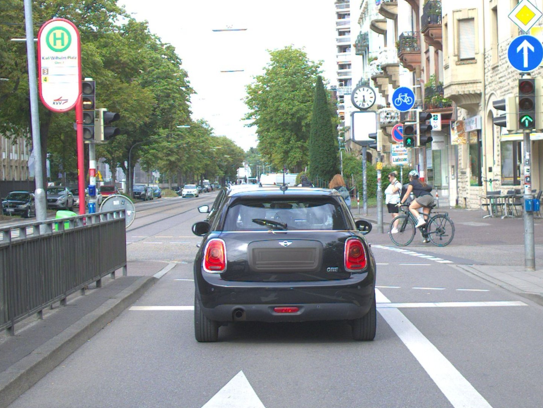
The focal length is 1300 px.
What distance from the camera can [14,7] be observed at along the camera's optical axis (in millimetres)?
65096

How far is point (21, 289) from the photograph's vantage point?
37.9 feet

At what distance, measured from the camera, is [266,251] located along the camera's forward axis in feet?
36.4

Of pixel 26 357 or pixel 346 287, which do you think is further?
pixel 346 287

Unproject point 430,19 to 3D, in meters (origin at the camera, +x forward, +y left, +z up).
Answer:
(68.77, -8.45, 9.71)

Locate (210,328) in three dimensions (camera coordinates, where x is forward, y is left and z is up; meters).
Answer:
(11.56, 0.54, -1.10)

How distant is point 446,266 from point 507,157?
23895 mm

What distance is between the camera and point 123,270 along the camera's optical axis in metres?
18.7

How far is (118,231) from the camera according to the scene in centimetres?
1789

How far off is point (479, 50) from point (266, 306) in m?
37.7

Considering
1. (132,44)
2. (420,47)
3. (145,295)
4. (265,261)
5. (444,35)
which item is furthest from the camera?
(132,44)

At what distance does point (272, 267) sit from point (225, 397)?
250cm

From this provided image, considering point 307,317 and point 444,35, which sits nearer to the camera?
point 307,317

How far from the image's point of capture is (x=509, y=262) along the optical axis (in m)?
22.4

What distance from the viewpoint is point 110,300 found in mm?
14681

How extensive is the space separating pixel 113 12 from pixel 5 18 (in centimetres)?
2064

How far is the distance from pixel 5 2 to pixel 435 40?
854 inches

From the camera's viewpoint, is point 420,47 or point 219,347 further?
point 420,47

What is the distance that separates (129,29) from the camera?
3062 inches

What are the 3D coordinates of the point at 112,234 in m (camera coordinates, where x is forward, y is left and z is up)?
(17.46, 2.13, -0.41)

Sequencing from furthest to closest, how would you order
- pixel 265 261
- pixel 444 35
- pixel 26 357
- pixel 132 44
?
1. pixel 132 44
2. pixel 444 35
3. pixel 265 261
4. pixel 26 357

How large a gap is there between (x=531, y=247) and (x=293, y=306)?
16.0 meters

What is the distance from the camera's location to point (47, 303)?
12.7 metres
